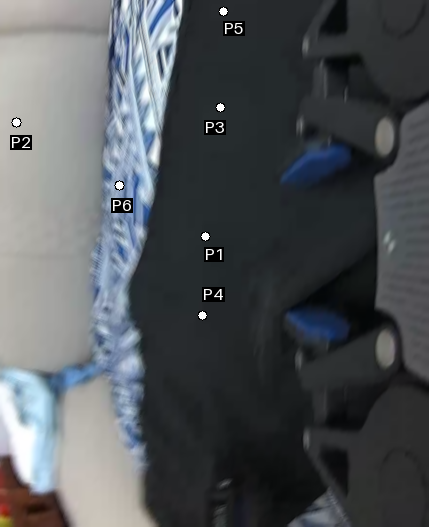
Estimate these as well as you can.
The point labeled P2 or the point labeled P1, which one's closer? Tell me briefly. The point labeled P1 is closer.
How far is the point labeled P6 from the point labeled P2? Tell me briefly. About 23.1 cm.
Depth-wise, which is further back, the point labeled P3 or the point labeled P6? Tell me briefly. Probably the point labeled P6.
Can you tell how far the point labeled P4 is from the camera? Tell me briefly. It's about 23.2 cm away.
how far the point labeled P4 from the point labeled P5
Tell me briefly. 19.8 cm or so.
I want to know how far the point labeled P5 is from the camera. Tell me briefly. Its depth is about 19.0 cm.
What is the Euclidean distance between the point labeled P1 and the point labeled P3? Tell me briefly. Approximately 8.1 cm.
